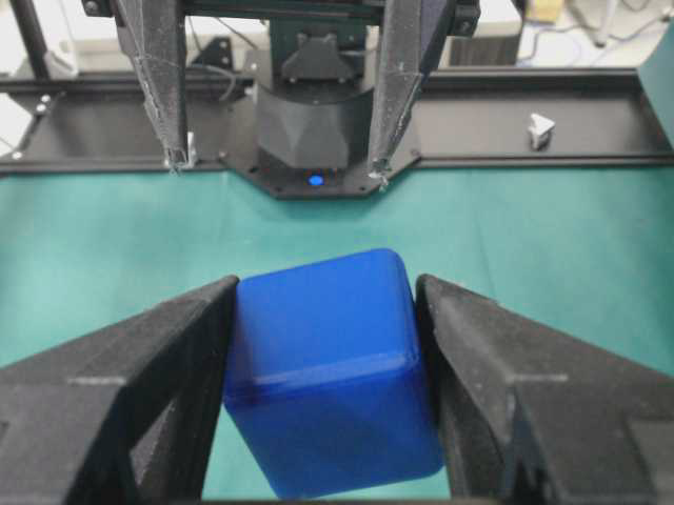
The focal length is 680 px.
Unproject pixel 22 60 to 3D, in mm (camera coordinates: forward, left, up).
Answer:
(732, 330, 217)

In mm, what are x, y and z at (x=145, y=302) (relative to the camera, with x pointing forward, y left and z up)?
(544, 147, -31)

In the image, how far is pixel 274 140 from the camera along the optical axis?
61.2 cm

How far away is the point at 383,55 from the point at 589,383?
168 mm

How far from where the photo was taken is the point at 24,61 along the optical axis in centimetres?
73.3

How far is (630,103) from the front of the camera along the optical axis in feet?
2.251

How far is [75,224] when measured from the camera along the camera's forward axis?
0.599m

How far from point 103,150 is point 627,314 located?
489 millimetres

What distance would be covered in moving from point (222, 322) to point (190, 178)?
0.518m

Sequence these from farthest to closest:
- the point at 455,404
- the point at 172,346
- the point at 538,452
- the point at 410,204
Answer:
the point at 410,204 → the point at 455,404 → the point at 172,346 → the point at 538,452

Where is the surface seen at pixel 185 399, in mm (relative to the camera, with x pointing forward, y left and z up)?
(124, 26, -25)

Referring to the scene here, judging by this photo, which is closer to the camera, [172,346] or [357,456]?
[172,346]

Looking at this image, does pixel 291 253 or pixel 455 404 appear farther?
pixel 291 253

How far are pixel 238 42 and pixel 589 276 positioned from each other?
0.420 metres

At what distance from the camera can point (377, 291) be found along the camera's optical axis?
0.458 feet

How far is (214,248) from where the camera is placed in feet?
1.903

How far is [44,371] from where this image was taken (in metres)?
0.091

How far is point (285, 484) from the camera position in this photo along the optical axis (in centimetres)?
14.3

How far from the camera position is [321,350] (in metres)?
0.131

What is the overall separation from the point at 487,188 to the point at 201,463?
0.532 m

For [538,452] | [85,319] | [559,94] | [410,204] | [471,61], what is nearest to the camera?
[538,452]

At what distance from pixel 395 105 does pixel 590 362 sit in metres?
0.152

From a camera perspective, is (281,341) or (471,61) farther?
(471,61)
